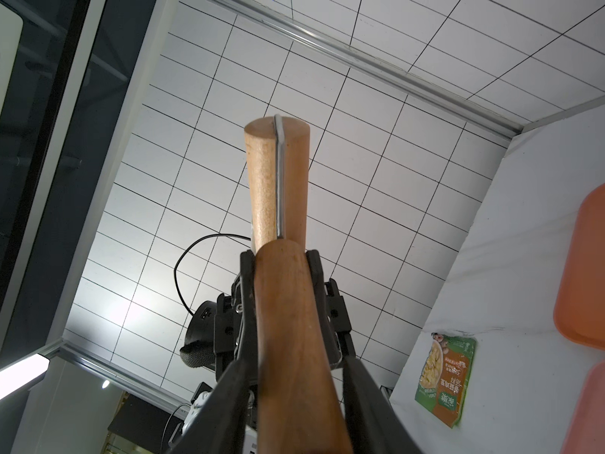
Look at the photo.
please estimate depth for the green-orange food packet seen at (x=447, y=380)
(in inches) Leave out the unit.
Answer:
21.0
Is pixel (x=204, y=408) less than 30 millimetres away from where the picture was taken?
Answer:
No
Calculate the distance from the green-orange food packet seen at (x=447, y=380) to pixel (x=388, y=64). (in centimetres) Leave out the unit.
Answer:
71.0
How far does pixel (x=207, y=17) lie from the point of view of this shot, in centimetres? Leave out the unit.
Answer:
70.7
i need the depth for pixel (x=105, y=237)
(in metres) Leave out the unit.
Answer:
0.756
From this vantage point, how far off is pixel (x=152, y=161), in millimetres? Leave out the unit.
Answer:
737
